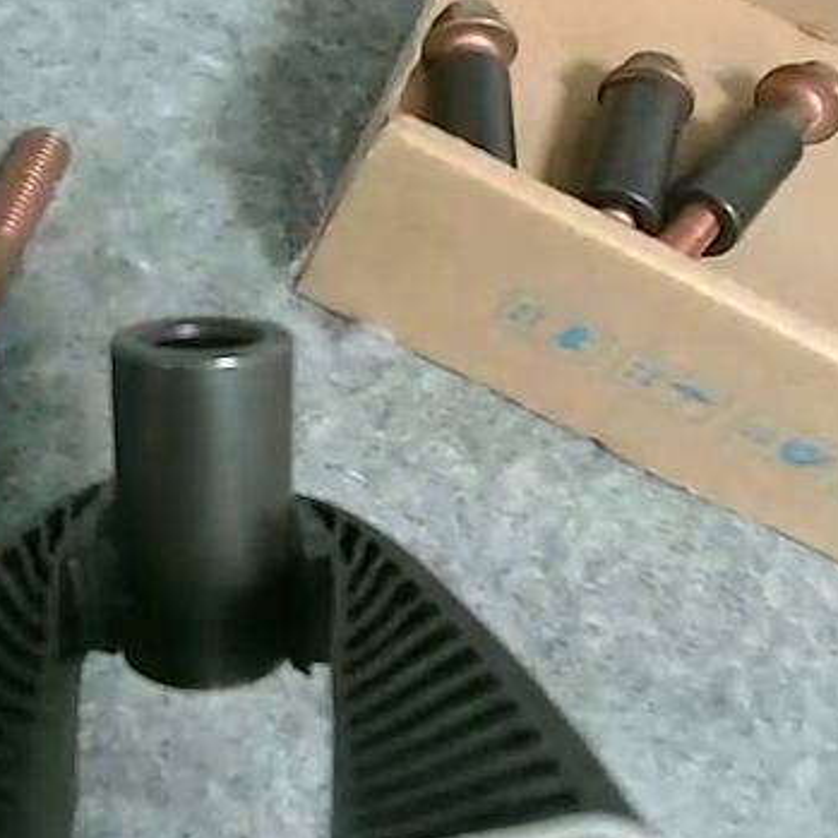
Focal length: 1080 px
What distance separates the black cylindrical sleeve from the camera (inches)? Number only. 4.3
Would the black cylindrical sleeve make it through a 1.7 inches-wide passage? Yes.
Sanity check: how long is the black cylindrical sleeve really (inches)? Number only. 1.6
